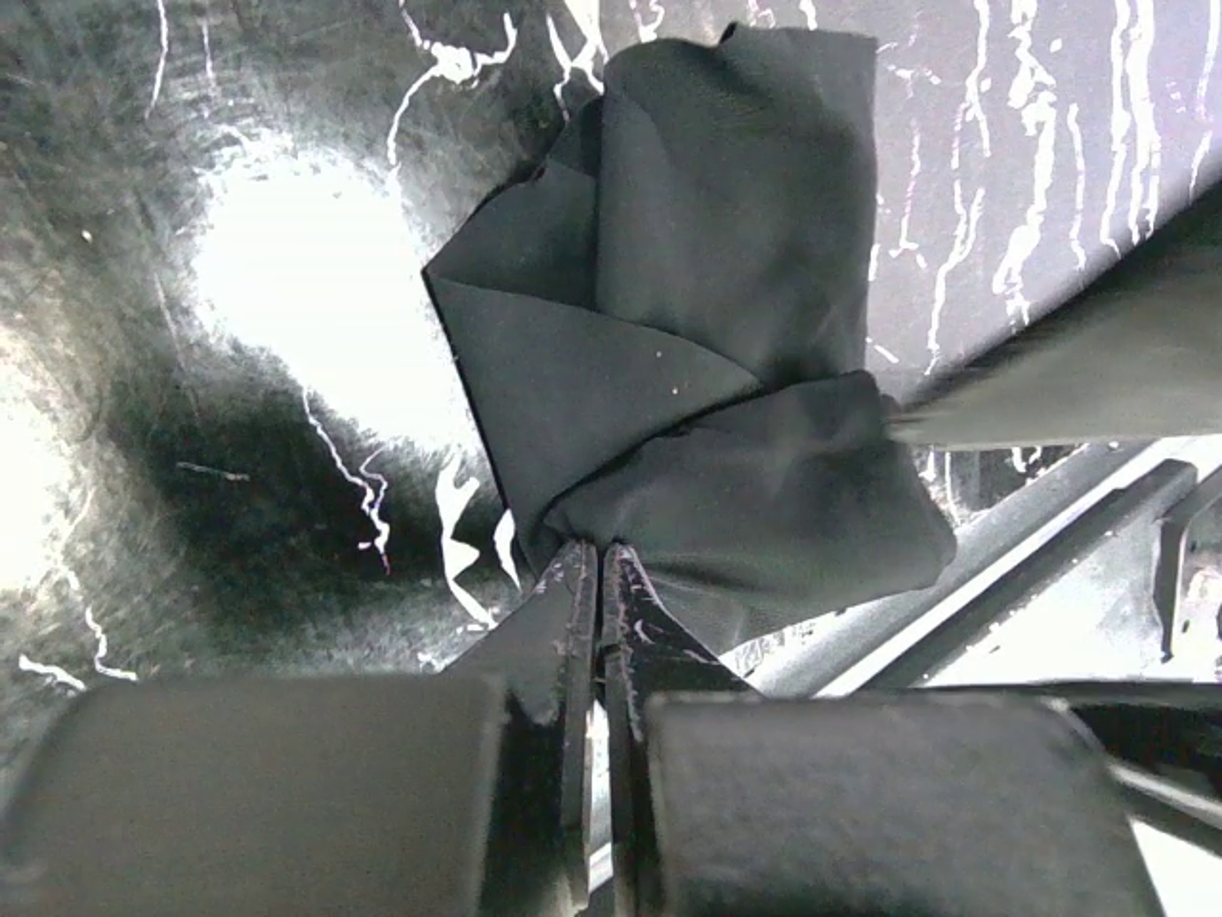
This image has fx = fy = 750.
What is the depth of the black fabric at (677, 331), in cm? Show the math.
Actual size: about 12.2 cm
Edge pixels: (632, 47), (728, 647)
Size in the image = sqrt((728 - 632)^2 + (647 - 47)^2) = 608 px
Distance from the camera = focal length * actual size / size in the image = 750 * 12.2 / 608 = 15.0 cm
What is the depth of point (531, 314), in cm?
13.4
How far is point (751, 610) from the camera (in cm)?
16.1
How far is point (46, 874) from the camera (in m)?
0.030
